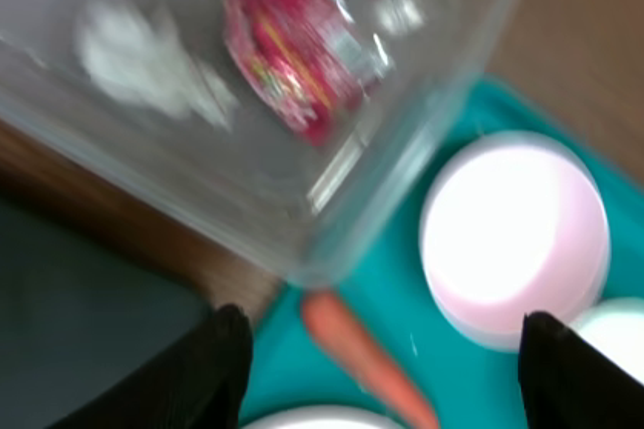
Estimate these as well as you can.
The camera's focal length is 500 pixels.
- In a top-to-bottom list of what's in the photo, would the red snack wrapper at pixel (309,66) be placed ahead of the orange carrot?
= yes
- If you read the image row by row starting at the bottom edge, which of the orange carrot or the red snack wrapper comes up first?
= the orange carrot
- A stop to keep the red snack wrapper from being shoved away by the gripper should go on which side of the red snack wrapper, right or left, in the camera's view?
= left
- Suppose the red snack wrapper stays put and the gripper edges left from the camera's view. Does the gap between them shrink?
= yes
